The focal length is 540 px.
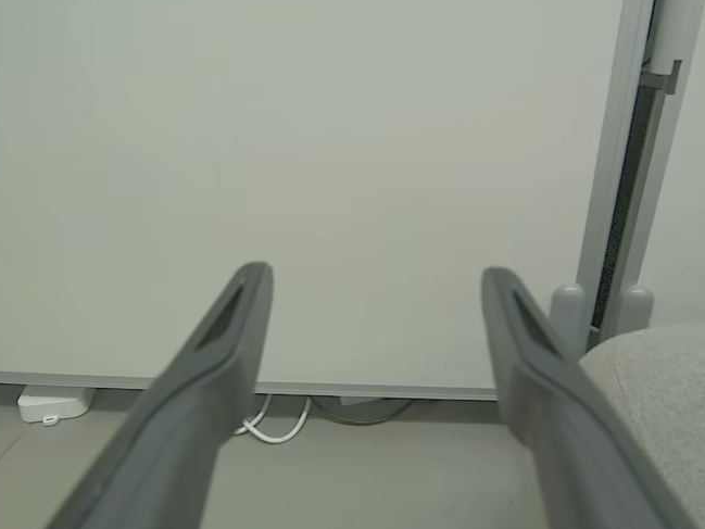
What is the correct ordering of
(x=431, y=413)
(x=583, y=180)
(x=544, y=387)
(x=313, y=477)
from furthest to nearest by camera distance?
(x=431, y=413) > (x=313, y=477) > (x=583, y=180) > (x=544, y=387)

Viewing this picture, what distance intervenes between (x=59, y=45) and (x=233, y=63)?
18.6 cm

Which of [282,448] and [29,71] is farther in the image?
[282,448]

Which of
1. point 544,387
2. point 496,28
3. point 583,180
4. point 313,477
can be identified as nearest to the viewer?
point 544,387

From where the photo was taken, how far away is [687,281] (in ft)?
2.026

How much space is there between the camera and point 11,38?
0.571 meters

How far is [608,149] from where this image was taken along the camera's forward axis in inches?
22.04

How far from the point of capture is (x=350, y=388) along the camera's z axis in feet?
2.412

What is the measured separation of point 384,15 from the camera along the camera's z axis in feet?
1.717

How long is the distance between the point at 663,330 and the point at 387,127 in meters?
0.336

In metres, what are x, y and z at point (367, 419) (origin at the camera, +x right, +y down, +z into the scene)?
(0.021, 0.225, 0.774)

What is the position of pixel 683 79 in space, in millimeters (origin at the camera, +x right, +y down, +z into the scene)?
(338, -189, 518)

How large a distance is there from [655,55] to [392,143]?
0.932 ft

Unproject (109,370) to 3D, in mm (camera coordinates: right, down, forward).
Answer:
(-339, 149, 762)

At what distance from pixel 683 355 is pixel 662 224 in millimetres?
310

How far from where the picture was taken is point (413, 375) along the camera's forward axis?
716 mm

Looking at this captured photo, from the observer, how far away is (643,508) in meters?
0.060

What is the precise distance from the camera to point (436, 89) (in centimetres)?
55.0

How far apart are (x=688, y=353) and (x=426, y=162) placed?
33.3 cm

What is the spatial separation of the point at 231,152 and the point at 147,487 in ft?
1.869

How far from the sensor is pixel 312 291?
26.49 inches

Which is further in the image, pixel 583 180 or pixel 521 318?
pixel 583 180

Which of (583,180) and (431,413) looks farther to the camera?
(431,413)
